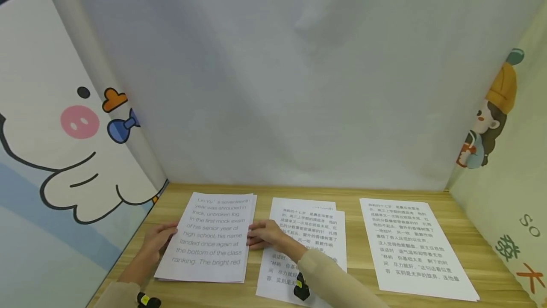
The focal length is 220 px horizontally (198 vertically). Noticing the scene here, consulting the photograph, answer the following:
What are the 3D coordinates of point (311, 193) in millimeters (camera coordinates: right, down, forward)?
(123, 153, 771)

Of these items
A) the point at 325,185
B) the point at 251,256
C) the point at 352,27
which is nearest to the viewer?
the point at 352,27

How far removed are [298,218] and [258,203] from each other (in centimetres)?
14.4

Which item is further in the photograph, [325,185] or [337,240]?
[325,185]

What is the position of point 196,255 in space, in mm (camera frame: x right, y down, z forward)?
(-216, 297, 582)

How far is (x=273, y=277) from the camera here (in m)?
0.54

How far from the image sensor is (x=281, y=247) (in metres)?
0.52

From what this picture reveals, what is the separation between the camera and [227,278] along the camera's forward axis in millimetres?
531

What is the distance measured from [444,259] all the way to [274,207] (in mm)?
482

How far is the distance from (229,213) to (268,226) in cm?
17.0

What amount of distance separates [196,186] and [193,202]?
87mm

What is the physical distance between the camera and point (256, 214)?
69.5 centimetres

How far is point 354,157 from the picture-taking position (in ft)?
2.29

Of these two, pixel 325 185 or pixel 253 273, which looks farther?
pixel 325 185

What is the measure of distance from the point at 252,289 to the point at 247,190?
0.33 meters

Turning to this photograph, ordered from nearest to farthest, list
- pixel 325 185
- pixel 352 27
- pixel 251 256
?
1. pixel 352 27
2. pixel 251 256
3. pixel 325 185

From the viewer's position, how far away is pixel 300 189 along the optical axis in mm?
766

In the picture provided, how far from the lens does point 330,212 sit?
2.289ft

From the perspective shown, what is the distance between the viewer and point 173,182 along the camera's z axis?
2.661 ft

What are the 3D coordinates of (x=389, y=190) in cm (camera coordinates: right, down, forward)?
(40.4, 14.3, 78.3)

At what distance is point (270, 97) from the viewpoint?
1.967 ft

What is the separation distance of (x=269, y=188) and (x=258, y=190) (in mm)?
39

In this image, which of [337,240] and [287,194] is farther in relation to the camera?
[287,194]
